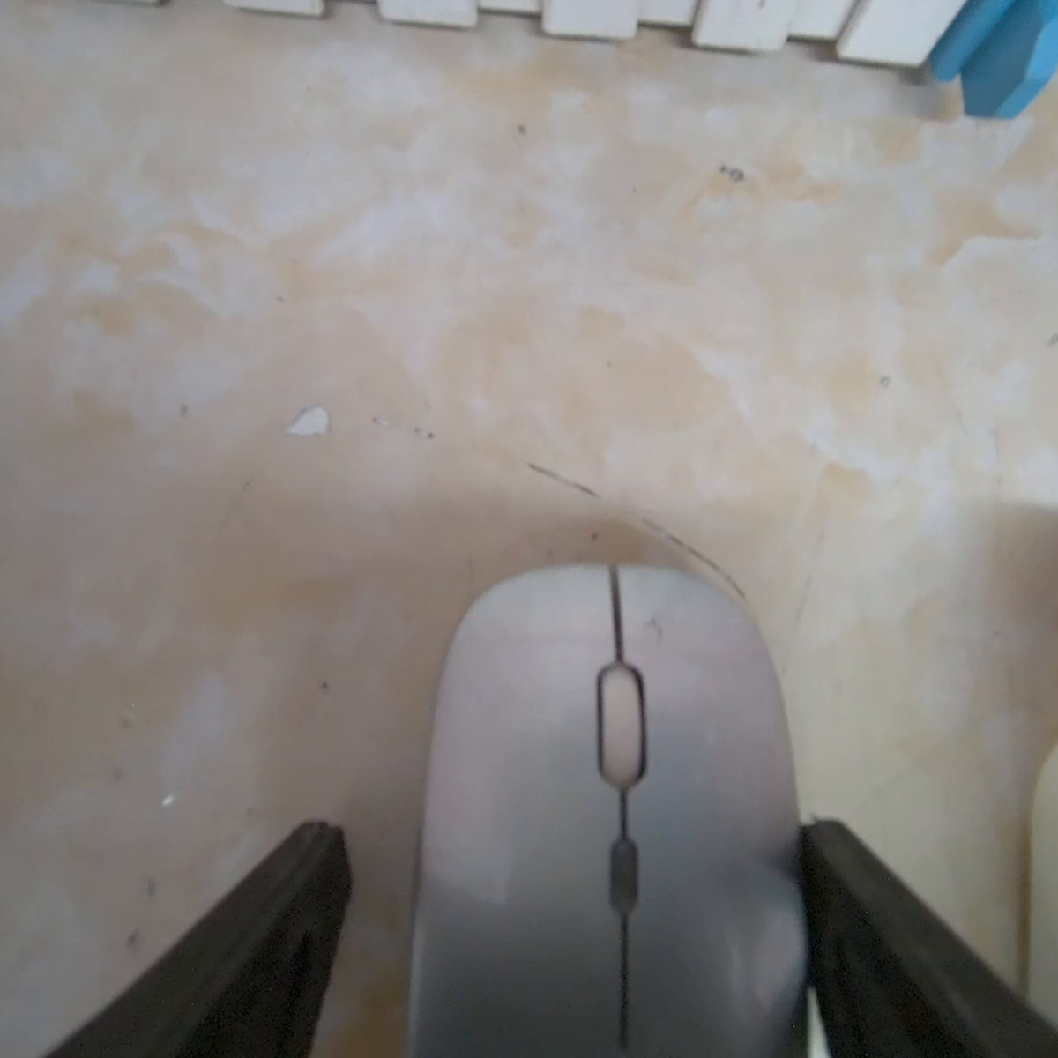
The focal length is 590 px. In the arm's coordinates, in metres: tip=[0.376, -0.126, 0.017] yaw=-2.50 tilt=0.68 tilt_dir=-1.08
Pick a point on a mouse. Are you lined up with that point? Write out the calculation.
Mouse: pixel (606, 923)
Going straight down, the gripper lands at: (563, 858)
Gap right in the picture ≈ 0.005 m
Gap up in the picture ≈ -0.002 m
Picture right, in the arm's axes = (cos(yaw), sin(yaw)) = (cos(-2.50), sin(-2.50)) = (-0.801, -0.598)
Picture up, in the arm's axes = (-sin(yaw), cos(yaw)) = (0.598, -0.801)
Move = gap right * picture right + gap up * picture up = 0.005 * (-0.801, -0.598) + (-0.002) * (0.598, -0.801) = (-0.005, -0.001) m
Target = tip + move = (0.376, -0.126) + (-0.005, -0.001) = (0.371, -0.127) m
Length of the move = sqrt((-0.005)^2 + (-0.001)^2) = 0.005 m
Lined up (within 0.02 m)? 0.005 < 0.02, so yes
